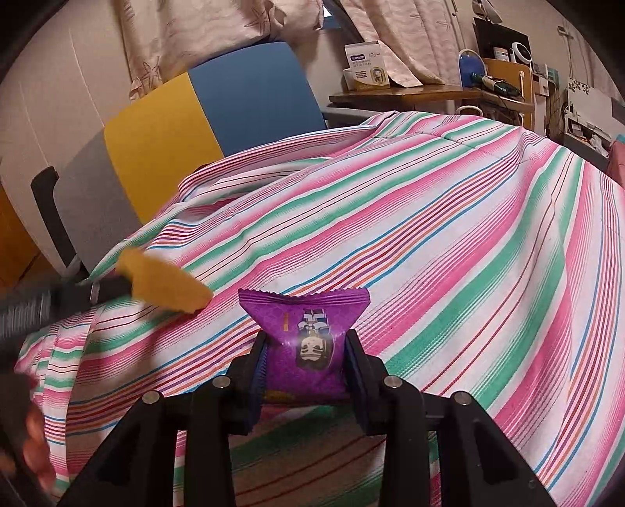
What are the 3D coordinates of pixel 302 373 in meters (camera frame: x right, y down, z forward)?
(-0.002, 0.040, 0.089)

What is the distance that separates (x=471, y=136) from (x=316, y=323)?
1.281ft

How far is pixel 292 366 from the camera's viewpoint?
0.09 meters

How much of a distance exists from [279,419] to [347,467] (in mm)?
42

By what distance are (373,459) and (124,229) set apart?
3.101 ft

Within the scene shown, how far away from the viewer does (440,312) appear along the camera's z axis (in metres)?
0.12

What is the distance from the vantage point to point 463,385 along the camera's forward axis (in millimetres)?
86

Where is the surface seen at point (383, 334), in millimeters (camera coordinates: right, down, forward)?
(41, 33, 120)

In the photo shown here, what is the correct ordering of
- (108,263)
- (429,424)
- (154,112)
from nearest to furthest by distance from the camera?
(429,424), (108,263), (154,112)

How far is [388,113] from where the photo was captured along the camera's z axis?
0.45 m

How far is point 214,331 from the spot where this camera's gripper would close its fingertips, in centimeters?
6.9

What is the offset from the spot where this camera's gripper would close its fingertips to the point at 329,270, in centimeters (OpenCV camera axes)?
(1.5, -3.8, 3.5)

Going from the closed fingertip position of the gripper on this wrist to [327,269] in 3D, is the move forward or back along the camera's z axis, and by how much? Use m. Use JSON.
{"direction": "forward", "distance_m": 0.036}

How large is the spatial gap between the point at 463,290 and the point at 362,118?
1.949ft

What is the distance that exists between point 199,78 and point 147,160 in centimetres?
33.0

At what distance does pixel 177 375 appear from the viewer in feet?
0.44

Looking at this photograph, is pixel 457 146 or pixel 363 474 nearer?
pixel 363 474

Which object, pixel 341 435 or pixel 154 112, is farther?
pixel 154 112

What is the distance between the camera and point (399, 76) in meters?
0.70

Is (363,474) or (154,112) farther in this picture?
(154,112)

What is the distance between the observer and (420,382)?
0.10m

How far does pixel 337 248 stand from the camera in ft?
0.58

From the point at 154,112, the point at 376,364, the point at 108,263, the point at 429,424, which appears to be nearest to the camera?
the point at 429,424

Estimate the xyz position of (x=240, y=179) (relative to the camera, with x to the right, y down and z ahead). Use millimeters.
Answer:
(-89, -123, 294)

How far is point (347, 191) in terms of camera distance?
231 millimetres

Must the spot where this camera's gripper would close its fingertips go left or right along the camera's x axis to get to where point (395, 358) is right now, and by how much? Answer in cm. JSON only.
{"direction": "right", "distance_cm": 4.3}

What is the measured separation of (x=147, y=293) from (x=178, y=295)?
0.03 m
